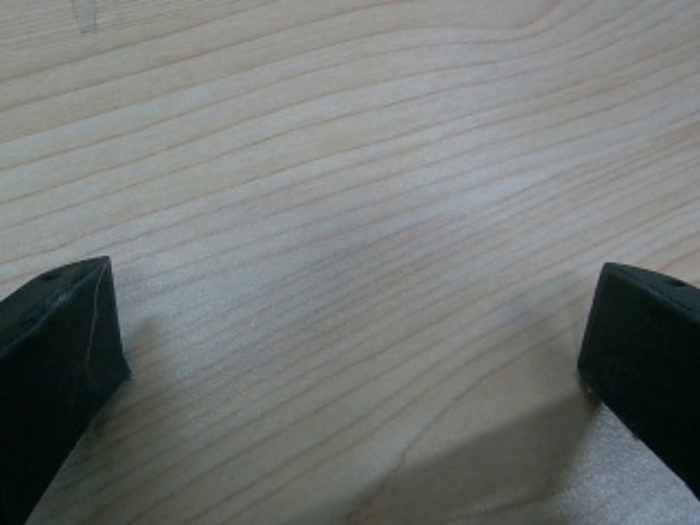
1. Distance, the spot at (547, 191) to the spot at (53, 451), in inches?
4.6 in
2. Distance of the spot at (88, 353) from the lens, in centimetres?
7.2 cm
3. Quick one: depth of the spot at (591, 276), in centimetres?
11.3 cm
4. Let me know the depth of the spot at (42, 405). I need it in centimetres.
6.1 cm
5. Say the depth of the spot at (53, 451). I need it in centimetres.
6.3 cm
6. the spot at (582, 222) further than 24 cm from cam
No
